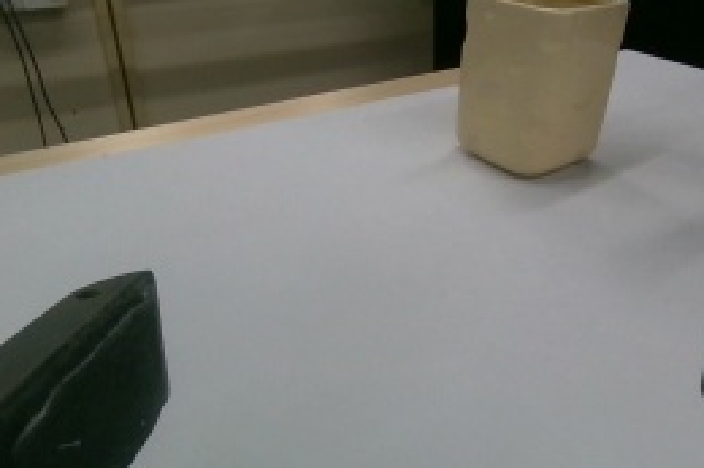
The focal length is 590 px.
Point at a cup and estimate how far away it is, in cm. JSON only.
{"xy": [545, 28], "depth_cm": 33.8}
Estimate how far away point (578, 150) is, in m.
0.40
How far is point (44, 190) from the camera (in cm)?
36.6
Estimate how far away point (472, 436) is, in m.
0.21
